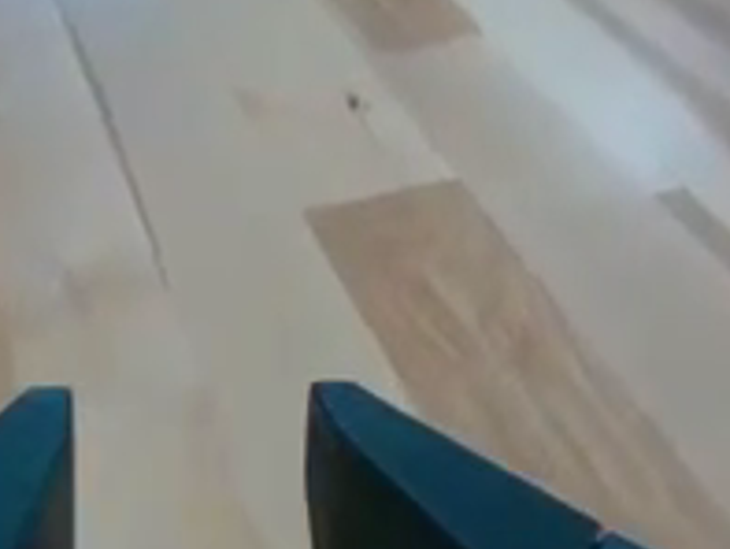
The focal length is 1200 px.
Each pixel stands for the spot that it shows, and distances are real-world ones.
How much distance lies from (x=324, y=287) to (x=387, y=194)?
0.148 ft

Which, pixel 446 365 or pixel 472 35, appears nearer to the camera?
pixel 446 365

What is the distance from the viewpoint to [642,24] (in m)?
0.427

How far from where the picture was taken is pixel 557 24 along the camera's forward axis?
425 mm

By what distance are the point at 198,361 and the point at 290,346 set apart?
23mm

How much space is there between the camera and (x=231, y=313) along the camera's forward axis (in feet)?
1.010

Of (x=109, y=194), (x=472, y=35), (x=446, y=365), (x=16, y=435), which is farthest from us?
(x=472, y=35)

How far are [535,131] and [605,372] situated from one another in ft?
0.336

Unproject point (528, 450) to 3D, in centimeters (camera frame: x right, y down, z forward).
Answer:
(3.3, 3.8, 27.5)

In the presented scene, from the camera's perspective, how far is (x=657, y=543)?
0.841ft

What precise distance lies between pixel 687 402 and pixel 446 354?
52 mm

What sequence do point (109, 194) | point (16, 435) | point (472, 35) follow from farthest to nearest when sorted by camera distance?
point (472, 35) → point (109, 194) → point (16, 435)

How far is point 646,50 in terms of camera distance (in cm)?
41.0

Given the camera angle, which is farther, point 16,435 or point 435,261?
point 435,261

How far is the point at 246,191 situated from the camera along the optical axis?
351mm

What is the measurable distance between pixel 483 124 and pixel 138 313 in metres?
0.128

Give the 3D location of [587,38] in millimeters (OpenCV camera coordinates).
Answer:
(70, -77, 418)

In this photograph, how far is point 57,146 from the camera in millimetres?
369

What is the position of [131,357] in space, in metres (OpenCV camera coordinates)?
(-0.058, 0.021, 0.294)

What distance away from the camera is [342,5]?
441 mm

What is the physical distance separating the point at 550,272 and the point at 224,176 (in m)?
0.097

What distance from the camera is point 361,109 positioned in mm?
384
